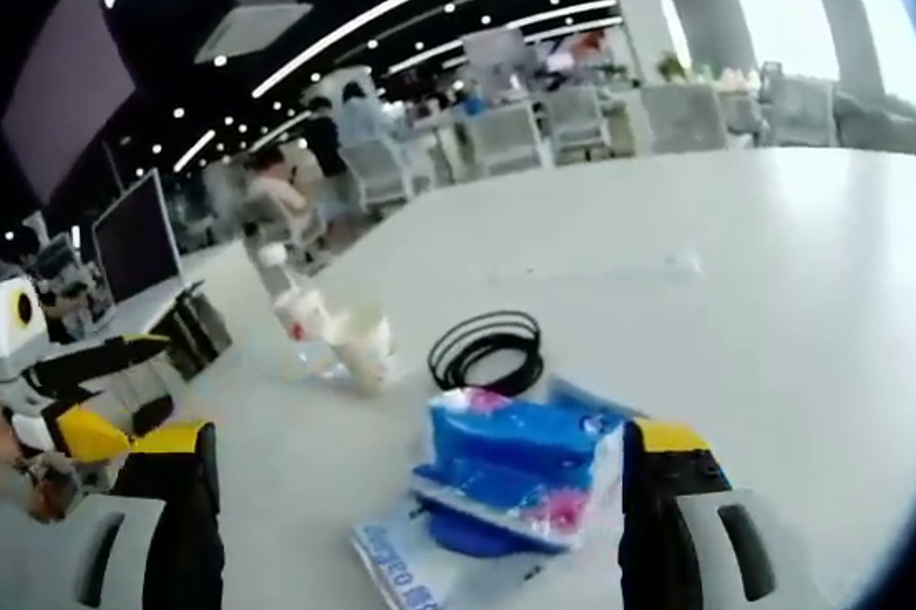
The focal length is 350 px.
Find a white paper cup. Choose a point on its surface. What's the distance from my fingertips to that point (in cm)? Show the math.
Where the fingertips would meet: at (446, 417), depth ≈ 12.8 cm
White paper cup: at (355, 345), depth ≈ 33.0 cm
Forward = object depth - fingertip depth = 33.0 - 12.8 = 20.2 cm
Right of the fingertips ≈ -6.9 cm
Down from the fingertips ≈ 1.4 cm
Straight-line distance = sqrt(forward^2 + right^2 + down^2) = sqrt(20.2^2 + (-6.9)^2 + 1.4^2) = 21.4 cm
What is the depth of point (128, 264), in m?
0.608
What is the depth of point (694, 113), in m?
1.153
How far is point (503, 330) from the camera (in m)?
0.390
